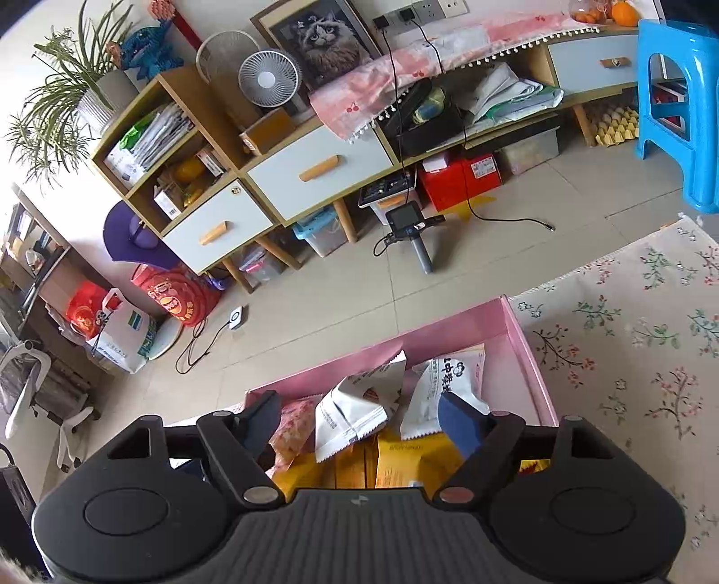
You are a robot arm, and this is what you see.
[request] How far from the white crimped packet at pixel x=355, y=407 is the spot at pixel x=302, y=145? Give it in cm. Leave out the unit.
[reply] 78.7
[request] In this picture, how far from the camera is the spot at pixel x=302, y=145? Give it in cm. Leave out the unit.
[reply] 79.4
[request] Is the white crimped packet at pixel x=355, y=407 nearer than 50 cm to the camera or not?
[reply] Yes
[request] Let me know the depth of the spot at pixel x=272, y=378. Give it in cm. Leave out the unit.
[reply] 88.7
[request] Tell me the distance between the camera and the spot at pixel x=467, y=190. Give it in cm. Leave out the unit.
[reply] 90.4
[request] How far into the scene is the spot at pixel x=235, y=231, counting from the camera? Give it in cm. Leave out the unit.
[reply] 97.2
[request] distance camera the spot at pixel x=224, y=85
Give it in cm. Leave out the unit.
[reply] 74.6
